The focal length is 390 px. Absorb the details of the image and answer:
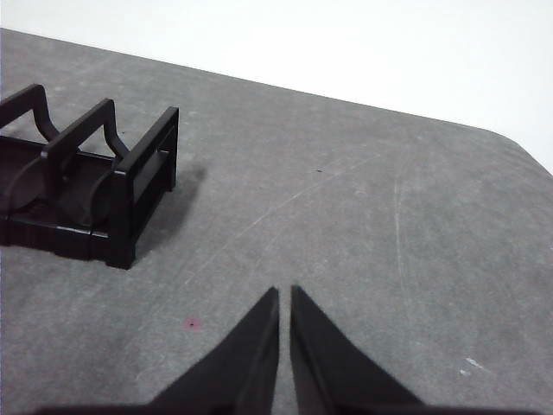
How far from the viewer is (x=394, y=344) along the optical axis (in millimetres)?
269

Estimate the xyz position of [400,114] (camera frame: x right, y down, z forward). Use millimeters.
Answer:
(212, -166, 707)

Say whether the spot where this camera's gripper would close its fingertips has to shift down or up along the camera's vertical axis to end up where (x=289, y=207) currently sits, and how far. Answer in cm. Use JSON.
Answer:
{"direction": "up", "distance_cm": 2.8}

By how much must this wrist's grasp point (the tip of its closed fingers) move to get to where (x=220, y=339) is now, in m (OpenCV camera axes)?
(-0.040, 0.054, 0.122)

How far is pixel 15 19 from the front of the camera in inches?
25.66

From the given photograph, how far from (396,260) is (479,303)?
0.073m

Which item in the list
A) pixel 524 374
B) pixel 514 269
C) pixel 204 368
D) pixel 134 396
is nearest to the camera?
pixel 204 368

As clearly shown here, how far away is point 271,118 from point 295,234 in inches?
10.45

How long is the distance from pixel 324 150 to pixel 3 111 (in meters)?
0.345

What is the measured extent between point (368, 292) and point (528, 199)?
0.335m

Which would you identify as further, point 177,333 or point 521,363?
point 521,363

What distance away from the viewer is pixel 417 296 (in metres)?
0.313

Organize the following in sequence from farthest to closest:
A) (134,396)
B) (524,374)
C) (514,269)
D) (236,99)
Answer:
1. (236,99)
2. (514,269)
3. (524,374)
4. (134,396)

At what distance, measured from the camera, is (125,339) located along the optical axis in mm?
232

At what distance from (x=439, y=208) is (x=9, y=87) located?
531 mm

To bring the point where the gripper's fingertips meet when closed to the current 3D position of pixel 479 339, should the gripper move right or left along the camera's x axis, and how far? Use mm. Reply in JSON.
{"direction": "right", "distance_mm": 143}

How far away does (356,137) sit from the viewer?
56.9cm

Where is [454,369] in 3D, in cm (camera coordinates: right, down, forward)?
(11.4, 10.9, 26.1)

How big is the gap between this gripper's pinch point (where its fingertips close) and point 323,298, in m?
0.175

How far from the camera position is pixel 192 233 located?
0.322 metres

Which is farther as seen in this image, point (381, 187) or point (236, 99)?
point (236, 99)

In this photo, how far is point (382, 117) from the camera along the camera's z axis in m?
0.676

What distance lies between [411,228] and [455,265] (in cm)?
5.6

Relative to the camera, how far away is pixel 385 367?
252 millimetres

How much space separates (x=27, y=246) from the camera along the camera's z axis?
27.3 centimetres

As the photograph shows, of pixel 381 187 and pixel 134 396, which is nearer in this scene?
pixel 134 396

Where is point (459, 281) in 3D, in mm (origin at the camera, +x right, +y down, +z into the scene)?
(153, 65, 340)
